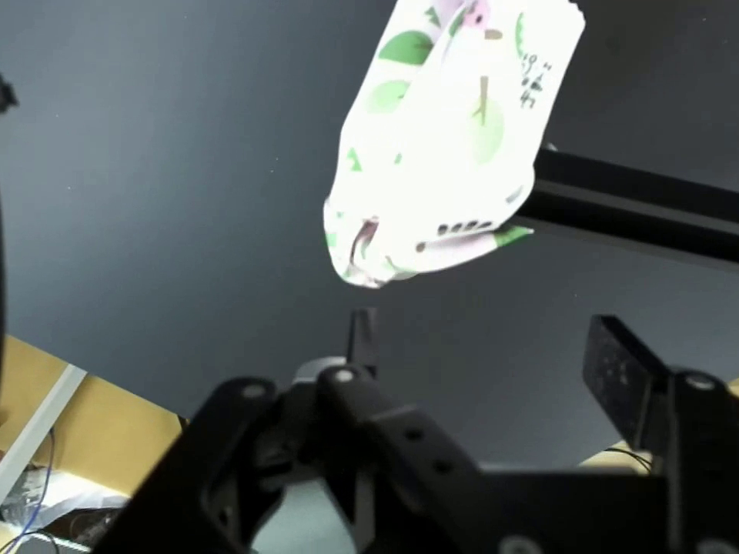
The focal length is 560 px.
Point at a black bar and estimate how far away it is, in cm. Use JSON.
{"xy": [665, 216], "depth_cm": 18.3}
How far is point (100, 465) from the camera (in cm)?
126.5
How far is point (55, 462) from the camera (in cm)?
121.7
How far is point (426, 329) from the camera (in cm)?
53.3
